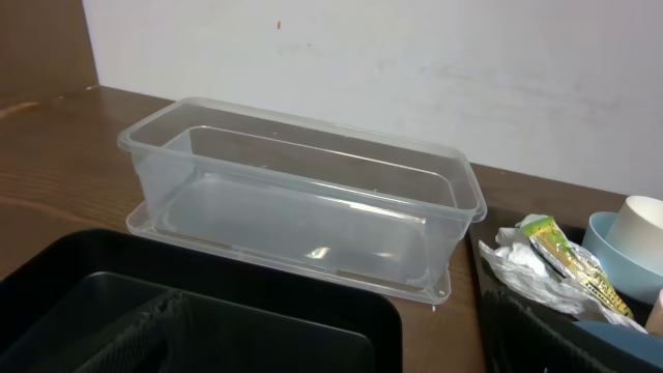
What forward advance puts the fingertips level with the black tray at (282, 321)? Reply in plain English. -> 0.125m.
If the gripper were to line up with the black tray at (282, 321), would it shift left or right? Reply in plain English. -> Hmm, left.
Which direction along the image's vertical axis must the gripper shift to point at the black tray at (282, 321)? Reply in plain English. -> It has to go down to point at the black tray at (282, 321).
